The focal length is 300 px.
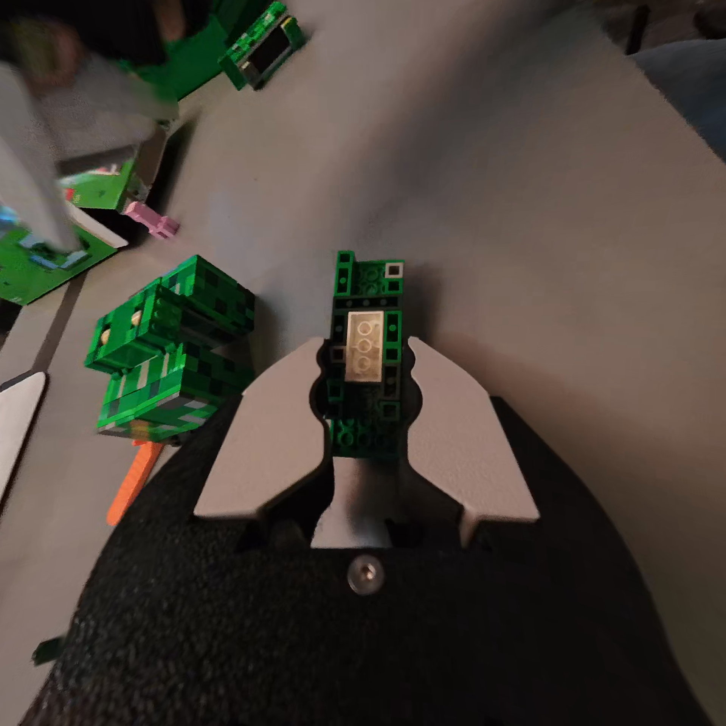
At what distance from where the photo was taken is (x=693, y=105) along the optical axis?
0.245 meters

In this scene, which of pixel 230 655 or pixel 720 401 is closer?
pixel 230 655

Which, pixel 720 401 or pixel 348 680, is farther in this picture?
pixel 720 401

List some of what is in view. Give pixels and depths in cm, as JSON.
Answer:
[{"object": "green block", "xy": [367, 354], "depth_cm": 13.3}, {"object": "table", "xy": [511, 235], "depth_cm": 15.2}]

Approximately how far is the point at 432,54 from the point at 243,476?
326 millimetres

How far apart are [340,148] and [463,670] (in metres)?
0.301

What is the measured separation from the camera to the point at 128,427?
0.544 ft

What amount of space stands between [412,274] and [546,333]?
0.247 feet

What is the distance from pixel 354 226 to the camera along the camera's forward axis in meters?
0.207

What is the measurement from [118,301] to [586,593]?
430 millimetres

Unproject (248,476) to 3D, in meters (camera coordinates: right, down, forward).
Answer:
(-0.026, 0.026, 0.069)

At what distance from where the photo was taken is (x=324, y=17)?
0.363 m

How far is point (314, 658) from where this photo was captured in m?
0.041

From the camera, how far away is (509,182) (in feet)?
0.537

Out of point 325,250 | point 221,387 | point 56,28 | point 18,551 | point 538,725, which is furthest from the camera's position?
point 18,551

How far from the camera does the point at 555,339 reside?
12.6 cm

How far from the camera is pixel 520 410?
0.123 meters

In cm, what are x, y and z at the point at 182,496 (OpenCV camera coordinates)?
(-3.9, 2.9, 6.5)
